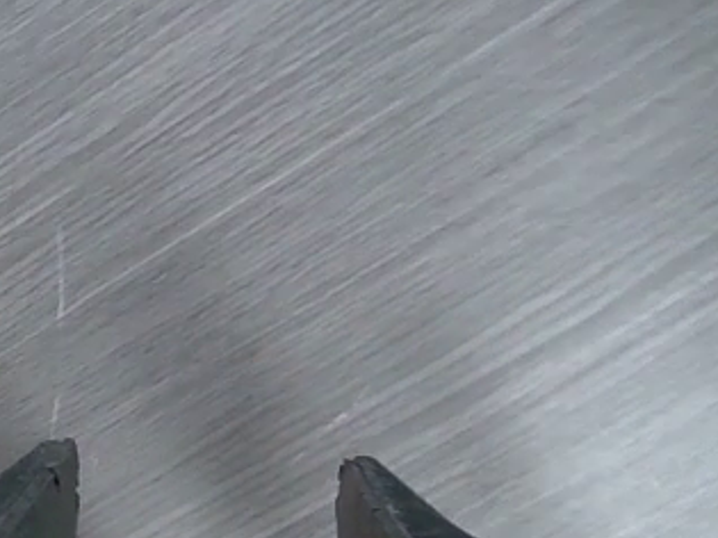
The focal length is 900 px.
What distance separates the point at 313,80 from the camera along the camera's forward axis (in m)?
0.274

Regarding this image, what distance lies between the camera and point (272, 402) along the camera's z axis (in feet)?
0.863

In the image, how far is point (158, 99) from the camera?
27.3 centimetres

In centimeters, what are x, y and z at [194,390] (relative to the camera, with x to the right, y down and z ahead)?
(-4.9, 3.7, 26.4)

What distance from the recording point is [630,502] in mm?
260

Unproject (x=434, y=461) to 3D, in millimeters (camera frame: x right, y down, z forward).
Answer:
(21, 56, 261)

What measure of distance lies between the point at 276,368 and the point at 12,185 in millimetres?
101

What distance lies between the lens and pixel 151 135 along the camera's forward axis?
0.272m

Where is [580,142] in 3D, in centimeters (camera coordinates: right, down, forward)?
(6.2, -3.5, 27.2)

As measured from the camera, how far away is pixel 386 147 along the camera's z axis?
0.891 ft

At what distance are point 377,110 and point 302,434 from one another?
98 millimetres

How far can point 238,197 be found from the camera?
0.270 metres

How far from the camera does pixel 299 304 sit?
0.874ft

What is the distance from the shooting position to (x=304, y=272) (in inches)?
10.53

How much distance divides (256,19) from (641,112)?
11.5 cm

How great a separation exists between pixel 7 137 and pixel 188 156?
5.8 centimetres

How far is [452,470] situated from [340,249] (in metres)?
0.072

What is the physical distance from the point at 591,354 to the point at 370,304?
0.064 m
